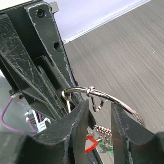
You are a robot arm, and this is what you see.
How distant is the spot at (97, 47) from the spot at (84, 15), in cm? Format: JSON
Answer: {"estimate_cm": 18.5}
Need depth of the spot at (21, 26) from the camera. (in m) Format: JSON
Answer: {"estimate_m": 0.163}
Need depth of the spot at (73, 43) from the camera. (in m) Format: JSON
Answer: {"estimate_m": 0.723}
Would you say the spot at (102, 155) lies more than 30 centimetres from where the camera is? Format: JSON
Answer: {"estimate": true}
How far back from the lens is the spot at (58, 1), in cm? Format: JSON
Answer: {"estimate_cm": 67.1}
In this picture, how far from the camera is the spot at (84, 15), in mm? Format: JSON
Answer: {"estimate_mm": 760}
